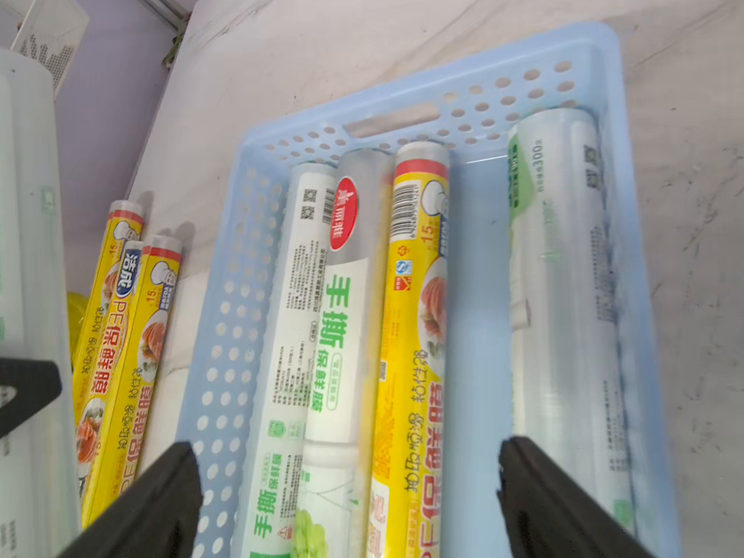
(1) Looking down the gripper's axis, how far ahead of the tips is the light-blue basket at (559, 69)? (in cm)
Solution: 15.6 cm.
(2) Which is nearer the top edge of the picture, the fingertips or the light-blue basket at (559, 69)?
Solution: The light-blue basket at (559, 69).
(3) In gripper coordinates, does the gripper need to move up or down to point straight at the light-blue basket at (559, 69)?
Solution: Up.
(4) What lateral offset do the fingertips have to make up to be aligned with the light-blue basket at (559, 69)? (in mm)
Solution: Right by 110 mm.
